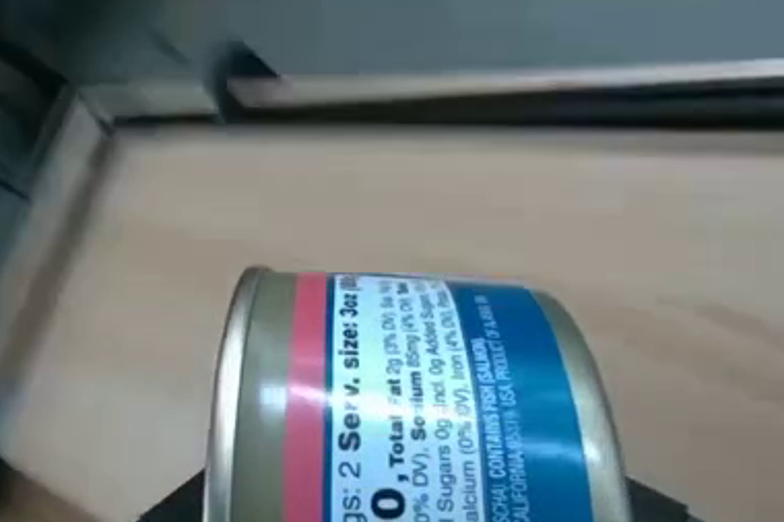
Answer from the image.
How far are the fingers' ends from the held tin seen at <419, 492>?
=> Estimated at 1.6 in.
